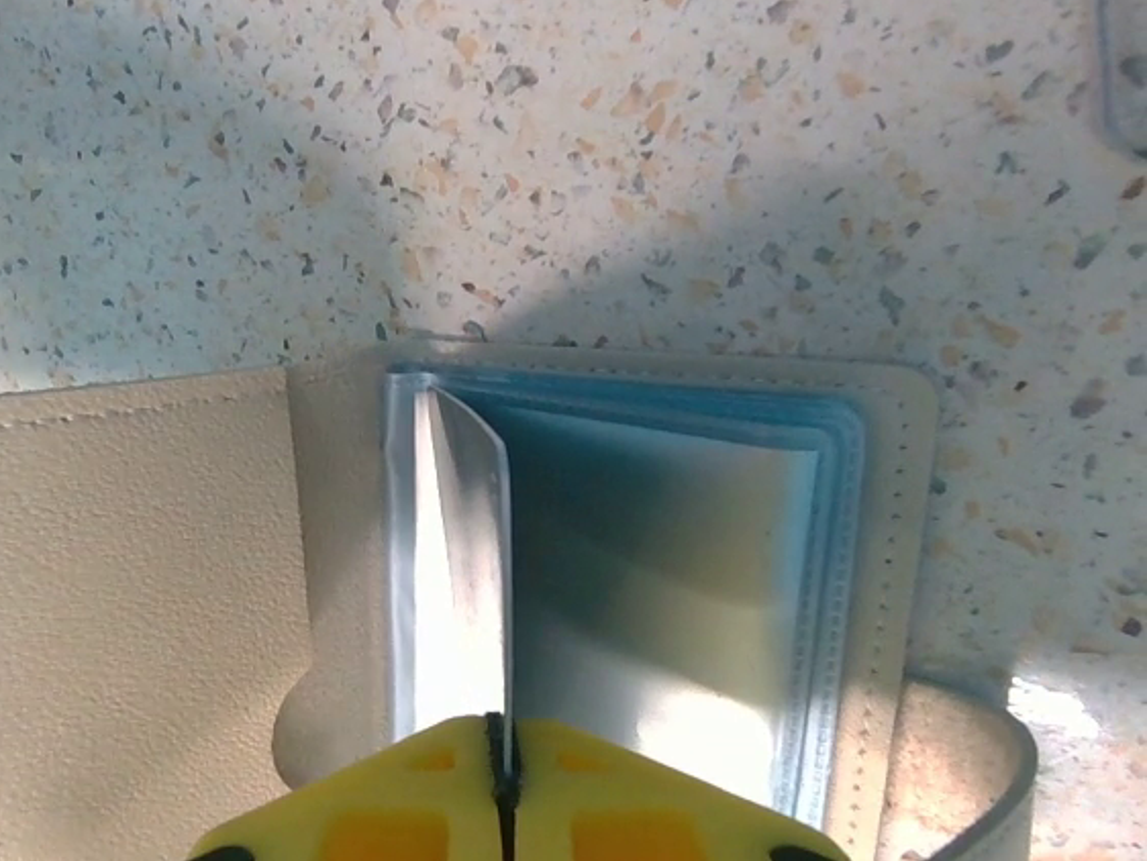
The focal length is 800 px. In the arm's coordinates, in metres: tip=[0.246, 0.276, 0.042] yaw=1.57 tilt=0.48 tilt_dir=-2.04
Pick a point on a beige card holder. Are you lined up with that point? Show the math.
Beige card holder: at (107, 584)
Spot straight below the gripper: (588, 656)
Offset right in the image ~ -0.045 m
Offset up in the image ~ 0.020 m
Image right, in the arm's axes = (cos(yaw), sin(yaw)) = (cos(1.57), sin(1.57)) = (0.001, 1.000)
Image up, in the arm's axes = (-sin(yaw), cos(yaw)) = (-1.000, 0.001)
Move = offset right * image right + offset up * image up = -0.045 * (0.001, 1.000) + 0.020 * (-1.000, 0.001) = (-0.020, -0.045) m
New position = tip + move = (0.246, 0.276) + (-0.020, -0.045) = (0.226, 0.231) m
Distance to move = sqrt((-0.020)**2 + (-0.045)**2) = 0.049 m
Lined up (within 0.02 m)? 0.049 >= 0.02, so no
